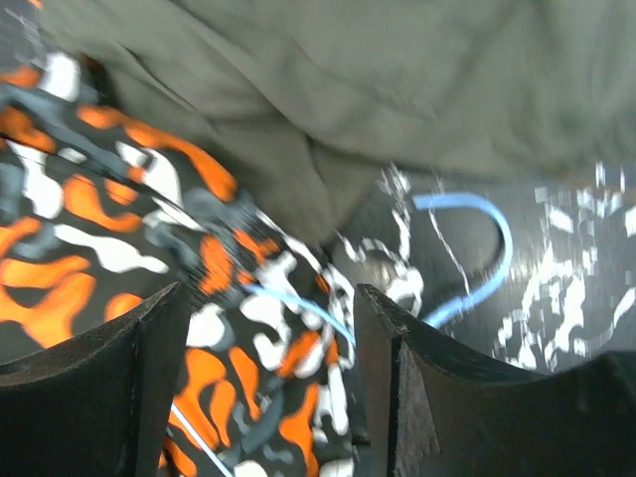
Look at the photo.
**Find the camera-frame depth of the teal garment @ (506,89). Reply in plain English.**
Seen from the camera, the teal garment @ (506,89) lies at a depth of 16.4 centimeters.

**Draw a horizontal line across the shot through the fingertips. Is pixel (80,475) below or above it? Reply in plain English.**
In the shot, pixel (80,475) is below the fingertips.

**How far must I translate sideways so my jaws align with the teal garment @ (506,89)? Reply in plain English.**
The lateral shift required before the jaws line up with the teal garment @ (506,89) is 9.1 centimeters to the right.

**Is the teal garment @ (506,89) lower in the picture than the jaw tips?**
No.

